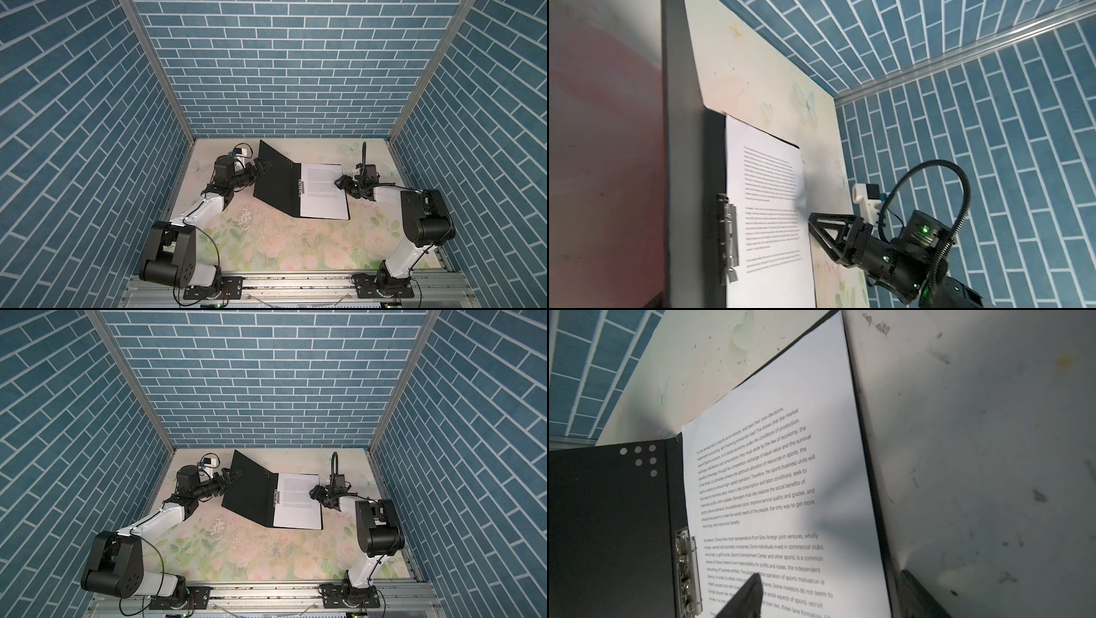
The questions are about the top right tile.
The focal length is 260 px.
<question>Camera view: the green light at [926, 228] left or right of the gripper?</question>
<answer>right</answer>
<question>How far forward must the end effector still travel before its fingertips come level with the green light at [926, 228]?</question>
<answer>approx. 9.0 in</answer>
